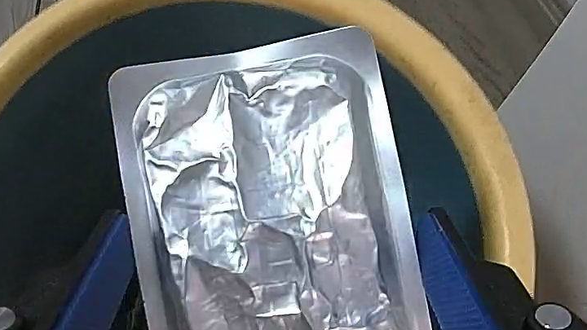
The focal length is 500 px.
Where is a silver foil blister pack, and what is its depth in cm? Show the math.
Pixel: (284, 300)
Endpoints: (136, 257), (408, 207)
Span in the image = √((408 − 136)² + (257 − 207)²) = 277 px
Physical span ≈ 6.5 cm
Depth = focal length × physical span ÷ span in the image = 500 × 6.5 ÷ 277 = 11.7 cm
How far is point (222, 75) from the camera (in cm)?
11.9
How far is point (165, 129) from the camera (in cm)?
11.7
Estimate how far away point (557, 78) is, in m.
0.269
